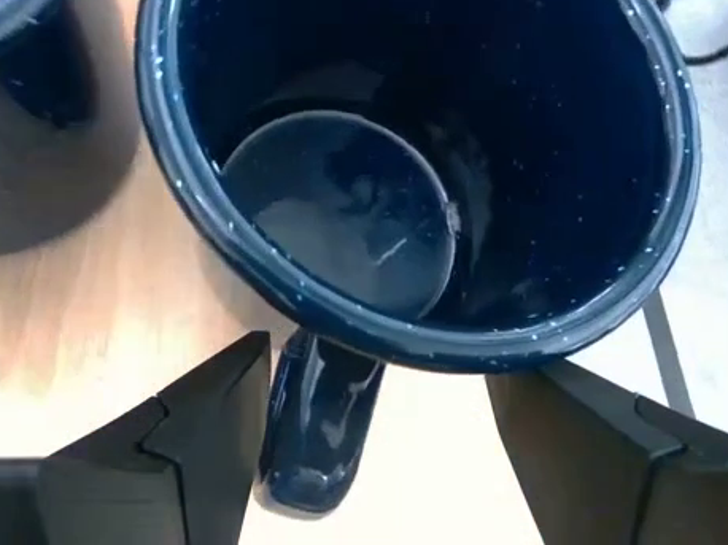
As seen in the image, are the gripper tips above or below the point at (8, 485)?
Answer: Above.
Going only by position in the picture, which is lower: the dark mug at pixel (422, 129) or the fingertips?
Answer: The fingertips.
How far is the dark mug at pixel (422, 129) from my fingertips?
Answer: ~3 in.
